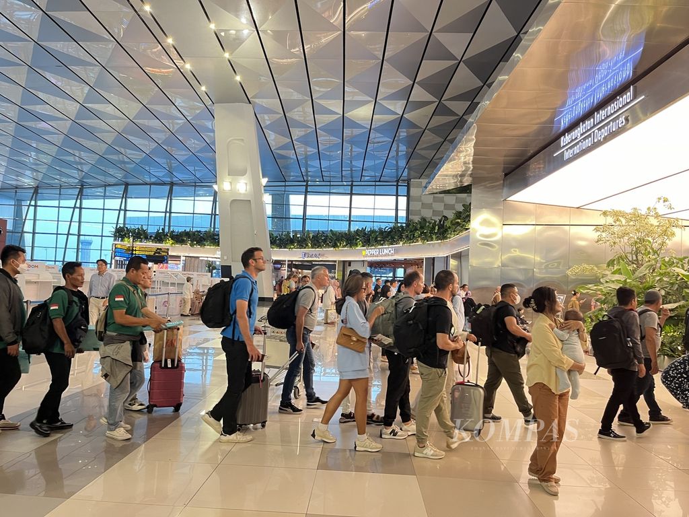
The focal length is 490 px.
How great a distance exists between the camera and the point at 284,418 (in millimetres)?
4867

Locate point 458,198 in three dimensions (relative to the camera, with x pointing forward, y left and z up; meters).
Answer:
(29.03, -6.75, 3.53)

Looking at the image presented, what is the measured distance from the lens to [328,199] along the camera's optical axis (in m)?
30.4

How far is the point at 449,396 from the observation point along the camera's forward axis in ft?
18.5

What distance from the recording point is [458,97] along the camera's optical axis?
14273 millimetres

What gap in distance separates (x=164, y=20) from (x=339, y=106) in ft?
20.1

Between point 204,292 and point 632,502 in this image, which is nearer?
point 632,502

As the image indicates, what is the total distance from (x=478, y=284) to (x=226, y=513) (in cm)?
1125

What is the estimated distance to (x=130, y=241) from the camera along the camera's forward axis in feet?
94.8

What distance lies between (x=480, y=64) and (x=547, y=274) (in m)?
5.62

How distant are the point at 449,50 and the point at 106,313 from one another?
32.6ft

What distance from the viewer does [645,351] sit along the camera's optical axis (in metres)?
5.12

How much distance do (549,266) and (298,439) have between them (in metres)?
10.6

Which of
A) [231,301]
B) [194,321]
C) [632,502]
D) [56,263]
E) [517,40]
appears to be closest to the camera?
[632,502]

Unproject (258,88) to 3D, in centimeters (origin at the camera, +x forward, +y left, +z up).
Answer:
(1392, 244, 482)

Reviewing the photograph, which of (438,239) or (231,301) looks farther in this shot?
(438,239)

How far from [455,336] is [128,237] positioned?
29104 mm

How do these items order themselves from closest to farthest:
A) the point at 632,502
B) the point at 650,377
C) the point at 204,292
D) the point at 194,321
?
the point at 632,502
the point at 650,377
the point at 194,321
the point at 204,292

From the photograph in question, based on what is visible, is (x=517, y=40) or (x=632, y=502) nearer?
(x=632, y=502)

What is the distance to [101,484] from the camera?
10.2 feet

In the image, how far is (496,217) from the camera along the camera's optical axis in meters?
13.1

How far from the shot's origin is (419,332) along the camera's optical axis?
3.78 m

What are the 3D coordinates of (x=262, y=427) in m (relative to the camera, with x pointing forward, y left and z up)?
(4.47, 0.75, -1.54)
